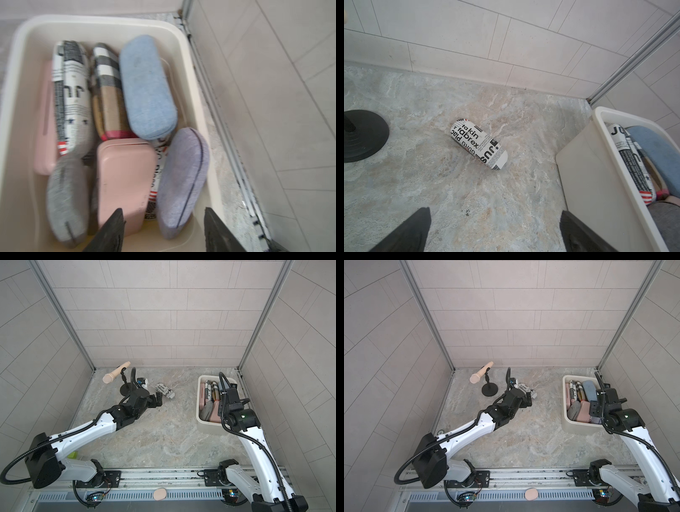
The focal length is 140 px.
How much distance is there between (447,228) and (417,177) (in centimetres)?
11.0

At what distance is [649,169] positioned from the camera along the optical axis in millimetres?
315

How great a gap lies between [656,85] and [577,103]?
0.244 m

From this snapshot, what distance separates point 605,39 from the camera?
0.518 metres

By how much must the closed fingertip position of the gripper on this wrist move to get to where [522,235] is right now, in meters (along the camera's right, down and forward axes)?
(0.030, 0.158, 0.194)

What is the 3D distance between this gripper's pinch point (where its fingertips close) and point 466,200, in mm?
223

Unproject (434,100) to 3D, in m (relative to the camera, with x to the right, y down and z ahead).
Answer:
(-0.222, -0.068, 0.380)

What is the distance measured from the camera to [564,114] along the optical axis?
581 millimetres

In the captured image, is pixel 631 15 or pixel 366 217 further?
pixel 631 15

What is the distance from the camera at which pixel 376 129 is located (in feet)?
0.877

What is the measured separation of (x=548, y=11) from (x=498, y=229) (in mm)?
523

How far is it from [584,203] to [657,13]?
0.578 m

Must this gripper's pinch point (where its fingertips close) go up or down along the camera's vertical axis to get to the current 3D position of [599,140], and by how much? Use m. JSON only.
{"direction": "up", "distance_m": 0.026}

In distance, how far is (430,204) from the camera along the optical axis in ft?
0.818

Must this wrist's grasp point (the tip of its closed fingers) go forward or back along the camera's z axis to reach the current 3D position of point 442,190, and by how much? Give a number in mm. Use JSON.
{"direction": "forward", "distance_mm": 177}

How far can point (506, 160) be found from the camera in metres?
0.333

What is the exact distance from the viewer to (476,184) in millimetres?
302

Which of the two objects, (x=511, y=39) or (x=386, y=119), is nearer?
(x=386, y=119)

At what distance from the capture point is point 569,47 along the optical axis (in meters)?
0.509

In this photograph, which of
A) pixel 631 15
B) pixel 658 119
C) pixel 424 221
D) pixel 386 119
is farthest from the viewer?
pixel 658 119

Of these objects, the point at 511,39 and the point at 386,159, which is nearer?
the point at 386,159

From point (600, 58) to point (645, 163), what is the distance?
39.9 cm

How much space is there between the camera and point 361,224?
196 millimetres

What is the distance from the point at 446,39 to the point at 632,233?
0.576m

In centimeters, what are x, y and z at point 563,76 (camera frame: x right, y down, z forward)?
(20.0, -18.4, 59.6)

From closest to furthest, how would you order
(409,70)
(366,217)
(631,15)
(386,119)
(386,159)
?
(366,217)
(386,159)
(386,119)
(409,70)
(631,15)

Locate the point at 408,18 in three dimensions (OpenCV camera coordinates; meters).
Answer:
(-0.269, -0.260, 0.347)
